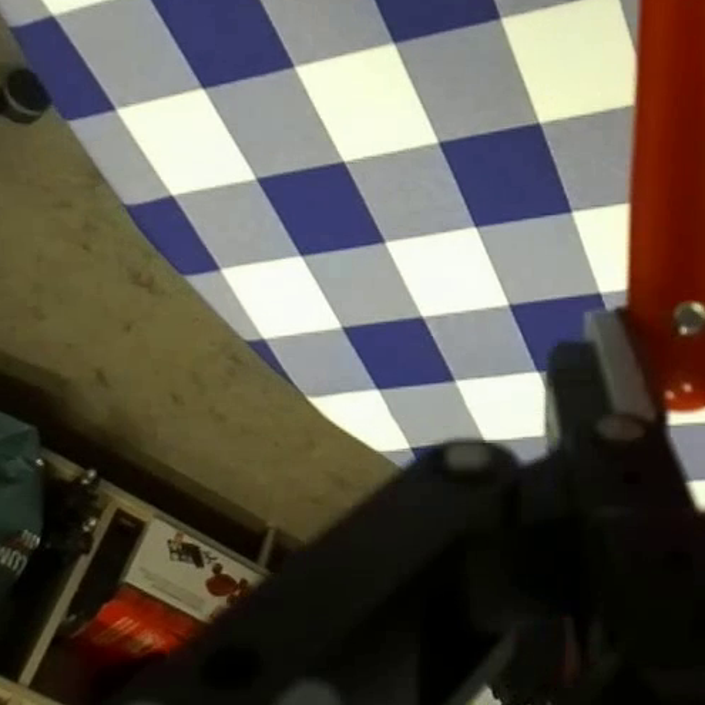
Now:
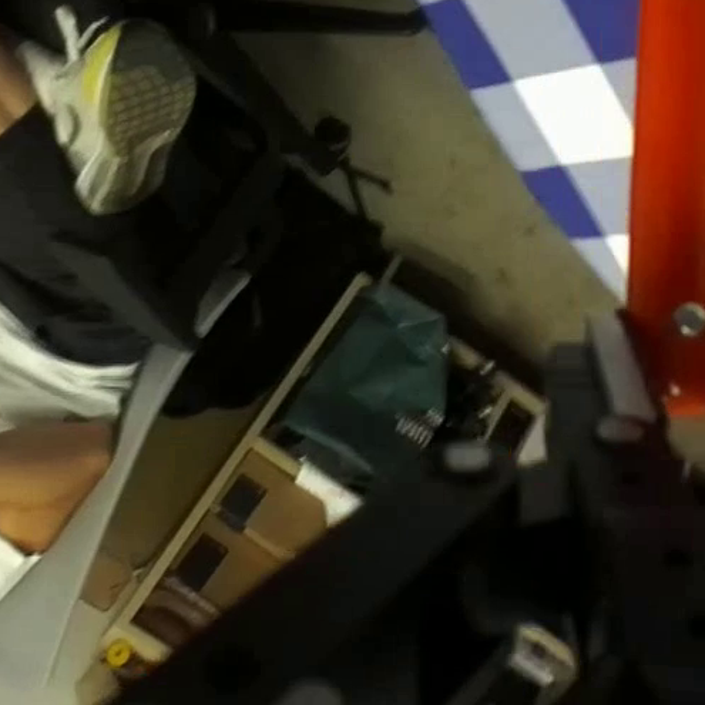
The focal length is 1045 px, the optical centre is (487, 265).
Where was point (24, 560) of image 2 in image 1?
out of view
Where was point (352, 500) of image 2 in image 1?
out of view
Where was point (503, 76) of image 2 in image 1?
[105, 104]
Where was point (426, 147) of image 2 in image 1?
[7, 243]
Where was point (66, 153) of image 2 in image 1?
out of view
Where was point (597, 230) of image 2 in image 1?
[212, 262]
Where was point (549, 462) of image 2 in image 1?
on the gripper
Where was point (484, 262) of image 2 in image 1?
[81, 365]
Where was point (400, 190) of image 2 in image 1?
out of view
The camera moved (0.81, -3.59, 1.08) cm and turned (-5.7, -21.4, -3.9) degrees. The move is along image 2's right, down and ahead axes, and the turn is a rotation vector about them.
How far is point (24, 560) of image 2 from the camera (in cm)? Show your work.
In image 1: out of view, so can't triangulate
Depth ≈ 131.6 cm
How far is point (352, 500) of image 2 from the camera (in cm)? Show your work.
In image 1: out of view, so can't triangulate
Depth ≈ 178.9 cm
